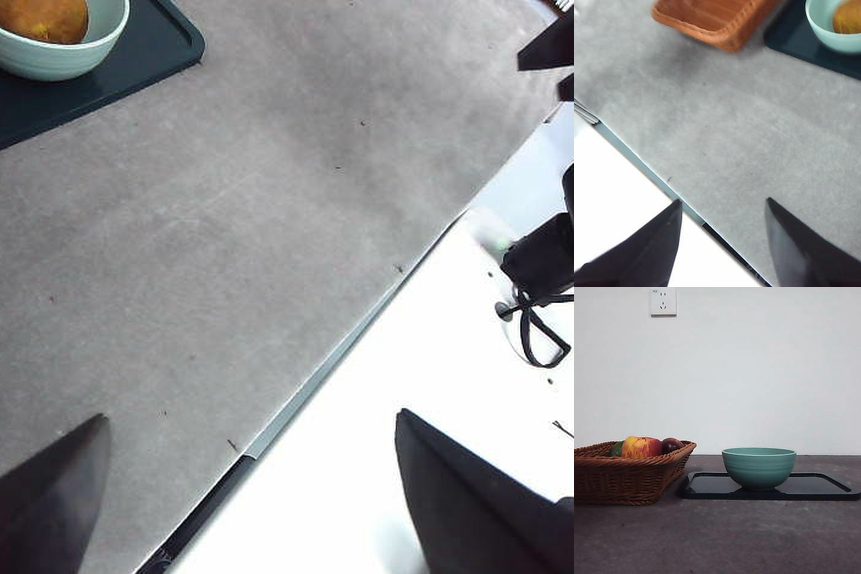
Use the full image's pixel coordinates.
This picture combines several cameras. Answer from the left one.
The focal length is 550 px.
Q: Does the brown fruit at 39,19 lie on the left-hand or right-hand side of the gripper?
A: Left.
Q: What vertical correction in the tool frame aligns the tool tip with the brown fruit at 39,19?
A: Up by 11.2 centimeters.
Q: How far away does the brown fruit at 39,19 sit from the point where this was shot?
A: Roughly 36.7 centimeters.
